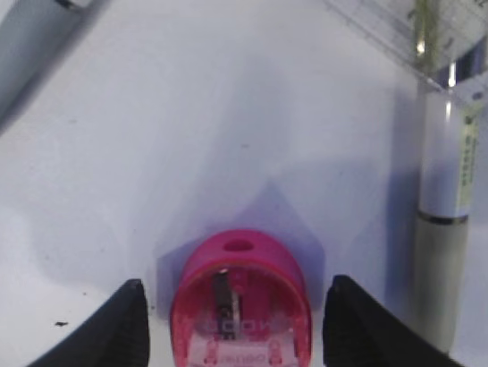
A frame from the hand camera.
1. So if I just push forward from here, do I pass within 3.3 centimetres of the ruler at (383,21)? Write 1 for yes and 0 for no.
0
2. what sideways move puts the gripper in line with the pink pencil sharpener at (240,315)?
0.2 centimetres to the right
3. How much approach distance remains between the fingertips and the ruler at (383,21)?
~0.9 centimetres
